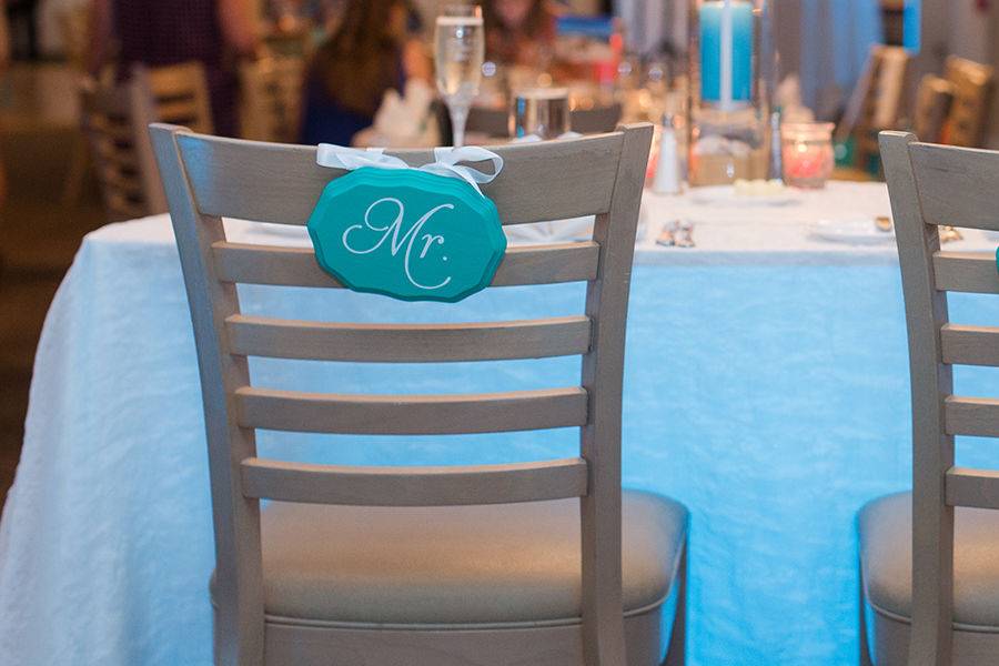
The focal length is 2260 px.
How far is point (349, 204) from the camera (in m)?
2.026
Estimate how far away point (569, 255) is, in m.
2.076
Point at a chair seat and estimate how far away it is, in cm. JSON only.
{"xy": [454, 561], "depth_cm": 220.1}
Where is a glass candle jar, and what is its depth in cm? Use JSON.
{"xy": [807, 153], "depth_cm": 284.5}
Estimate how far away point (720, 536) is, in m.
2.527
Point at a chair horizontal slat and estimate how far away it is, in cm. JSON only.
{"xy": [304, 180], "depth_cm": 205.3}
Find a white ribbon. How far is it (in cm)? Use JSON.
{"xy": [437, 165], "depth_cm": 204.6}
